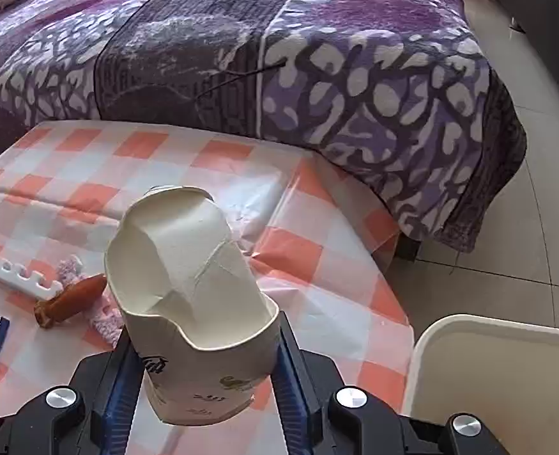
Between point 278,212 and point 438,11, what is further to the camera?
point 438,11

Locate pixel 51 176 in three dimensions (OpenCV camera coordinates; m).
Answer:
(-0.285, -0.066, 0.434)

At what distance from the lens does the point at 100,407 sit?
7.1 centimetres

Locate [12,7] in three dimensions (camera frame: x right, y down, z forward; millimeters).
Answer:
(-1041, -918, 1145)

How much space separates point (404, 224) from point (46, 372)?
1.322 feet

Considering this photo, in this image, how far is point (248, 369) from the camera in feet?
0.31

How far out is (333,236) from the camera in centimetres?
37.1

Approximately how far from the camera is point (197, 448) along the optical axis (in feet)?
0.78

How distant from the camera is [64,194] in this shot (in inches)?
15.82

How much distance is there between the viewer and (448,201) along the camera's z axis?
1.455 feet

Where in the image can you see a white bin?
[522, 424]

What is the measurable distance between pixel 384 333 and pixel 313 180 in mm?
185

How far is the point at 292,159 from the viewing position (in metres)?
0.44

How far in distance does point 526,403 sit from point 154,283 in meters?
0.39

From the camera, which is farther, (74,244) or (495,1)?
(495,1)

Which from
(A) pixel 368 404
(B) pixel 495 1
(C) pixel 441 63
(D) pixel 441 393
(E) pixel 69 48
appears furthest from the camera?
(B) pixel 495 1

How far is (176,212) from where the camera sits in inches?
4.17

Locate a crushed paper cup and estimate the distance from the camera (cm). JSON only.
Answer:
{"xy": [190, 296], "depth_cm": 9.4}

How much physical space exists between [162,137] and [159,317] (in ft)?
1.39
